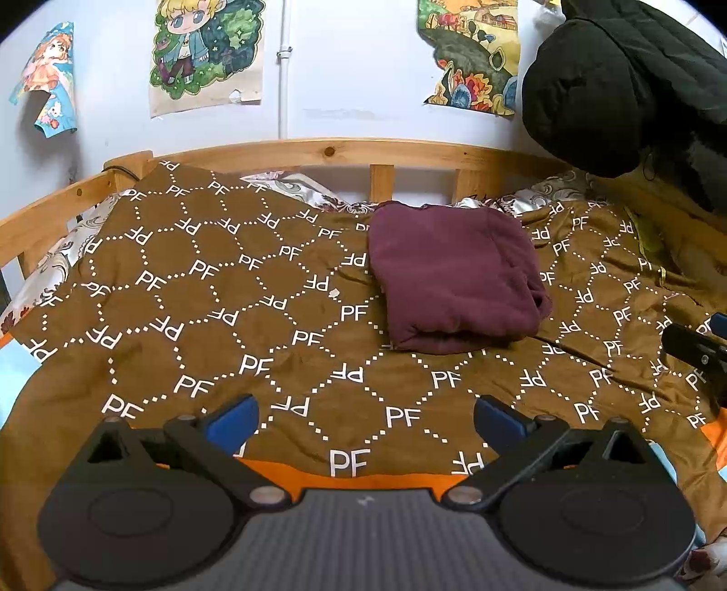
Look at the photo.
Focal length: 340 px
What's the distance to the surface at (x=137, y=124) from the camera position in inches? Roughly 20.5 in
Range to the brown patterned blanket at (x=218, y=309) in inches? Roughly 14.2 in
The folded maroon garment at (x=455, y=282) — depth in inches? Roughly 14.5 in
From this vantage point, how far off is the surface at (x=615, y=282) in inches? Roughly 16.7 in
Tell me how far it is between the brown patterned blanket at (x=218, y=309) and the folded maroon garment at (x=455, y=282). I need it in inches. Roughly 10.6 in
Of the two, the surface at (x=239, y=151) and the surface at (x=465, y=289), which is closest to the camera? The surface at (x=465, y=289)
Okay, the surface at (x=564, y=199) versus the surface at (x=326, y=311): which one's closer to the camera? The surface at (x=326, y=311)
